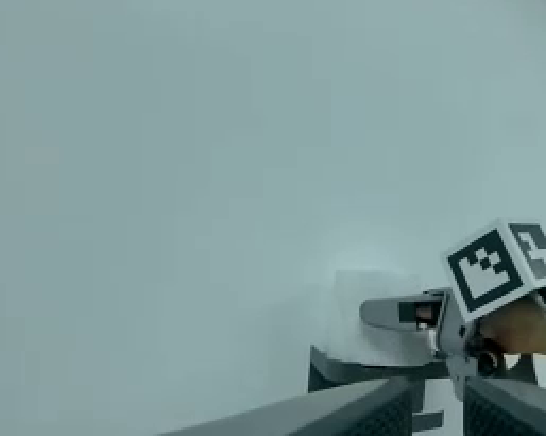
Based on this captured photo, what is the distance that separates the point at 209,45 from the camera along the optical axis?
0.45 m

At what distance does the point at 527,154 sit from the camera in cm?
49.1

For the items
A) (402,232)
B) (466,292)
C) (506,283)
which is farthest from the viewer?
(402,232)

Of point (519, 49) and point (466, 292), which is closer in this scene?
point (466, 292)

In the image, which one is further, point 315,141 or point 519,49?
point 519,49

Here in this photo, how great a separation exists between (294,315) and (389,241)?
0.16m

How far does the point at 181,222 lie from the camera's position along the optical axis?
408 mm

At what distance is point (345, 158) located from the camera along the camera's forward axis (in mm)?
445

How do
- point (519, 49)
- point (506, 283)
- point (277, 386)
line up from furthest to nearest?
point (519, 49) > point (277, 386) > point (506, 283)

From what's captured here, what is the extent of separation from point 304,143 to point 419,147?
183mm

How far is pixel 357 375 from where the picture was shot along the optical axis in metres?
0.31

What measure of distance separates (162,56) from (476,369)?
0.51 meters

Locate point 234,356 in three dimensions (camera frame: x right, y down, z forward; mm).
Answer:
(-52, 159, 388)

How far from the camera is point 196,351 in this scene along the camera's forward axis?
0.39 metres

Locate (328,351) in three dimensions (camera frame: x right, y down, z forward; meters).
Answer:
(0.057, 0.162, 0.380)

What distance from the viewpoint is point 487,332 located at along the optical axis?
0.716 feet

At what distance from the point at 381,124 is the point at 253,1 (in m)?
0.28

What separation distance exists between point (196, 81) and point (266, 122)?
0.349ft

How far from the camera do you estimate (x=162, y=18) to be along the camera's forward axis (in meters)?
0.45

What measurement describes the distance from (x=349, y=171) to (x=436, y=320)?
0.825ft

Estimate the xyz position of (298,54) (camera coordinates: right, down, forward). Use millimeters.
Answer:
(23, -239, 463)

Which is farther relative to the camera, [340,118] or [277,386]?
[340,118]

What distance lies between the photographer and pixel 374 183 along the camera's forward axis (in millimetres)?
444
